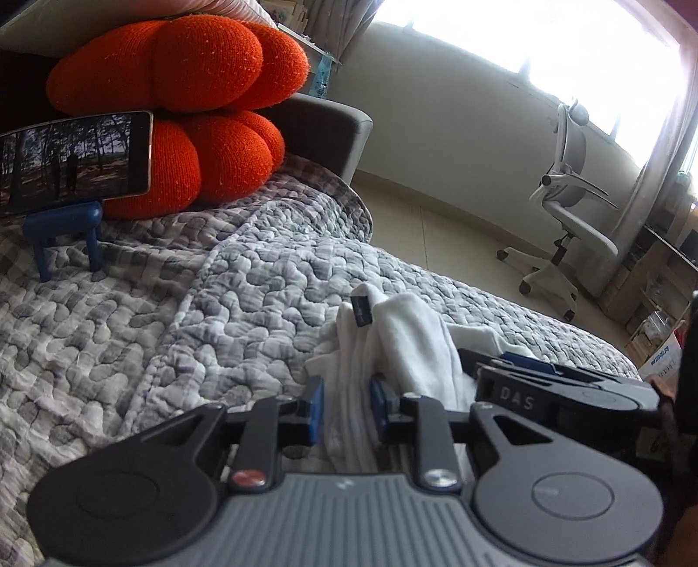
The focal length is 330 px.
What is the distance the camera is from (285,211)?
0.380 m

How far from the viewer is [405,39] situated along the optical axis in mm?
1447

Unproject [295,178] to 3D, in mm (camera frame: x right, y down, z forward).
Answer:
(-83, -221, 526)

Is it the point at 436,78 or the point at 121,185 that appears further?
the point at 436,78

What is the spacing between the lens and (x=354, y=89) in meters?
1.674

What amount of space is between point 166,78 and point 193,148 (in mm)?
88

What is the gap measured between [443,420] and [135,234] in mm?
318

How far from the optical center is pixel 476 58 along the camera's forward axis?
1.439 metres

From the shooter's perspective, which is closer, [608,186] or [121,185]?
[121,185]

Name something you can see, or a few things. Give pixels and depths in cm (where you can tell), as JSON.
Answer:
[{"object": "curtained window", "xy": [545, 52]}, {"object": "white office chair", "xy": [563, 208]}, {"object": "blue stand", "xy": [64, 220]}, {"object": "dark label", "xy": [362, 309], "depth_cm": 17.2}, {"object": "phone", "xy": [74, 161]}]

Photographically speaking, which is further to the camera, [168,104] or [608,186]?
[608,186]

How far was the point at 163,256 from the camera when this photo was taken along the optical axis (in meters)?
0.233

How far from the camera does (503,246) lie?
1.969 m

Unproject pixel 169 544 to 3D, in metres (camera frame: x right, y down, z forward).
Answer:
(-0.030, 0.040, 0.038)

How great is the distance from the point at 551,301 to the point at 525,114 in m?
1.188

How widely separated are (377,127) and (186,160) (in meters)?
1.840

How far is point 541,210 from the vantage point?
4.515 feet

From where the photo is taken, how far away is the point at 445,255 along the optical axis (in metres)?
1.525
